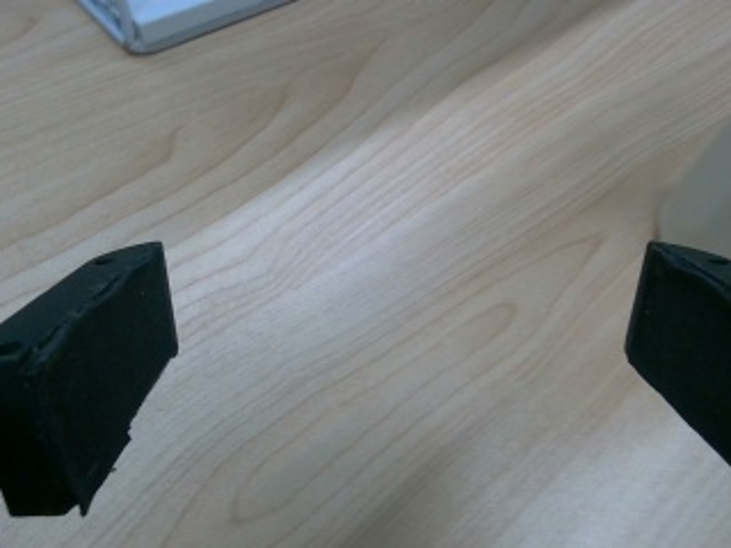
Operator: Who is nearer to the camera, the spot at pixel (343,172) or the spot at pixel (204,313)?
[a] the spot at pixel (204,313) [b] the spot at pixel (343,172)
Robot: [a]
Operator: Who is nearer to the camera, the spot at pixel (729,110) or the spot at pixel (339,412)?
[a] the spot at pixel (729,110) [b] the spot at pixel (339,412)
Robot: [b]
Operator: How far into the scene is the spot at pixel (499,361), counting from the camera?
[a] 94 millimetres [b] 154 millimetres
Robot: [b]
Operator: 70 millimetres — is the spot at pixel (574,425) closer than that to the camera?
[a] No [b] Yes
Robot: [a]
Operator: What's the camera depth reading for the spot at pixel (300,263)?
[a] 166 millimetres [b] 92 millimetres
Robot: [a]
